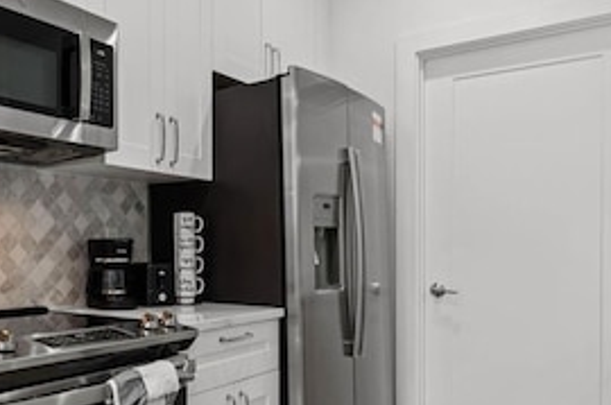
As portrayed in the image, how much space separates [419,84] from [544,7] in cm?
61

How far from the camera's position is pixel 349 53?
3.89 meters

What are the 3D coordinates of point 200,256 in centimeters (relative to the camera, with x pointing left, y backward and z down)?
(45, -281, 23)

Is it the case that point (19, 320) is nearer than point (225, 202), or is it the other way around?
point (19, 320)

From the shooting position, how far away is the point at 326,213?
289cm

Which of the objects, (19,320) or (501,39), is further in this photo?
(501,39)

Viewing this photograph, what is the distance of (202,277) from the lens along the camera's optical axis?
9.24ft

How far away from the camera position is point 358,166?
10.3 ft

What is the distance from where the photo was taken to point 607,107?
338 centimetres

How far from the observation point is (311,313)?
2.72 meters

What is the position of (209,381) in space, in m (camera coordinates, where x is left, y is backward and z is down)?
(0.32, -2.19, 0.60)

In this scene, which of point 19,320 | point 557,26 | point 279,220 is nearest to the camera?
point 19,320

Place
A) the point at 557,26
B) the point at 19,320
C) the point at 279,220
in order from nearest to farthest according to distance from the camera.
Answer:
the point at 19,320
the point at 279,220
the point at 557,26

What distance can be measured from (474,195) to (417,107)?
0.52m

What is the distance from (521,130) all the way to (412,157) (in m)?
0.49

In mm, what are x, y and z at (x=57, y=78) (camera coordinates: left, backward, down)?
(756, -1985, -384)

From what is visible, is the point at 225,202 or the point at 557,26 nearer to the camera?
the point at 225,202

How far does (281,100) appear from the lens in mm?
2687

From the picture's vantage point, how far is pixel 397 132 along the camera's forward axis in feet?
12.2

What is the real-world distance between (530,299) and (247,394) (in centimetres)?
163

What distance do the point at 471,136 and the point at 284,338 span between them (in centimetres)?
155

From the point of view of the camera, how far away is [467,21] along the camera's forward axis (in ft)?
11.8

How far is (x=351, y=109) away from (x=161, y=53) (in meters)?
0.97
